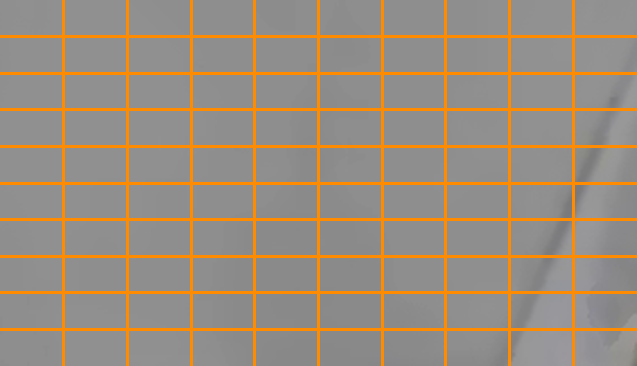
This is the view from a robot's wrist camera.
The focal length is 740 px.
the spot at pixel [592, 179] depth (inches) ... 25.8
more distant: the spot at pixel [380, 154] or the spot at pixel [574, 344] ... spot at pixel [380, 154]
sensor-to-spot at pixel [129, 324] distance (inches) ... 30.1
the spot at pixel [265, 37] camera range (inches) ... 27.7
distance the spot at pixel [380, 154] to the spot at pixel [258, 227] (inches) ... 5.5
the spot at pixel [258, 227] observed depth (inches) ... 28.8
